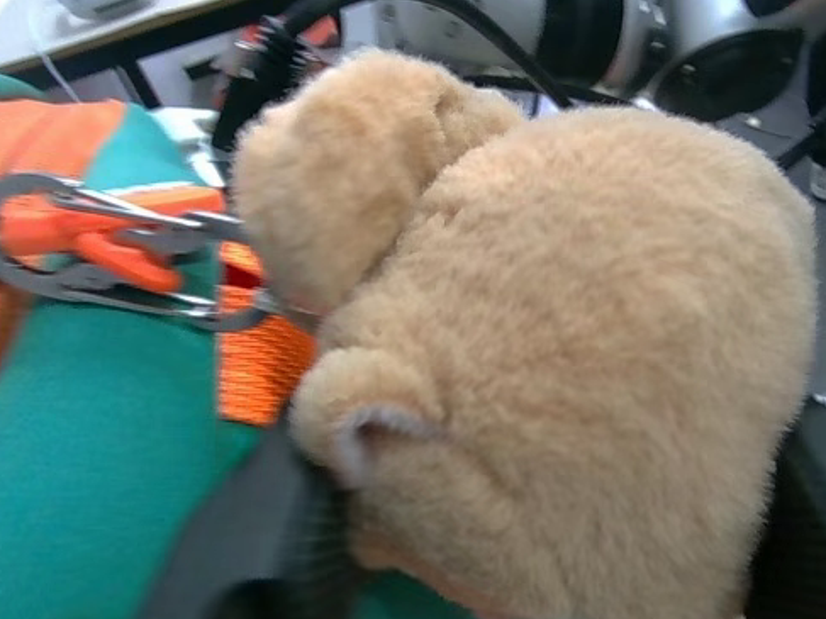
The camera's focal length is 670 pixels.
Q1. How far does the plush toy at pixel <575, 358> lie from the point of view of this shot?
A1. Depth: 6.8 cm.

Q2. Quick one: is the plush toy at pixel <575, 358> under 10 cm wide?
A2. Yes

